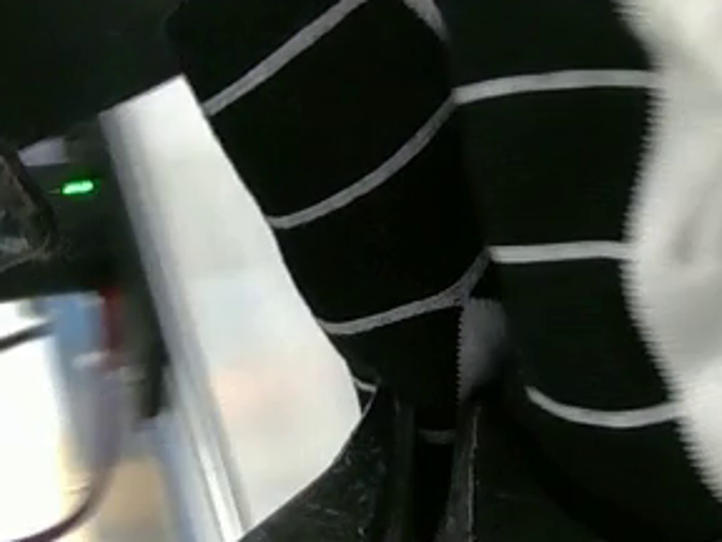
For this image, determine the depth of the point at 592,124. Answer: 9.4 cm
For this image, determine the depth of the point at 189,387. Answer: 39.2 cm
For this image, determine the depth of the small black-and-white striped fabric sock at 537,186. Answer: 9.9 cm
For this image, determine the depth of the point at 522,61. Answer: 9.8 cm
For this image, determine the depth of the point at 592,161. Answer: 9.4 cm
For this image, determine the depth of the point at 234,530. Answer: 35.0 cm
